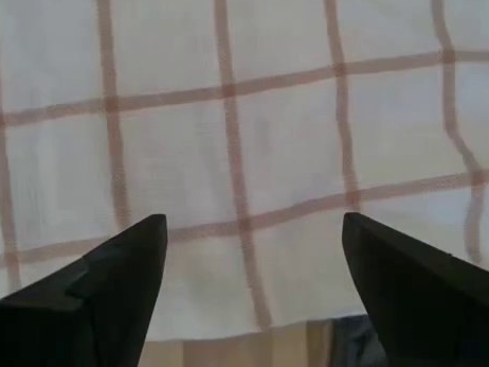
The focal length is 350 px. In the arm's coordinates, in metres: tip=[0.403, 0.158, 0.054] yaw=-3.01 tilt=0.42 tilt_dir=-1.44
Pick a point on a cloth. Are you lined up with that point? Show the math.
Cloth: at (248, 108)
Spot straight below the gripper: (245, 222)
Gap right in the picture ≈ 0.001 m
Gap up in the picture ≈ 0.056 m
Picture right, in the arm's axes = (cos(yaw), sin(yaw)) = (cos(-3.01), sin(-3.01)) = (-0.991, -0.131)
Picture up, in the arm's axes = (-sin(yaw), cos(yaw)) = (0.131, -0.991)
Move = gap right * picture right + gap up * picture up = 0.001 * (-0.991, -0.131) + 0.056 * (0.131, -0.991) = (0.006, -0.056) m
New position = tip + move = (0.403, 0.158) + (0.006, -0.056) = (0.409, 0.102) m
Length of the move = sqrt(0.006^2 + (-0.056)^2) = 0.056 m
Lined up (within 0.02 m)? 0.056 >= 0.02, so no
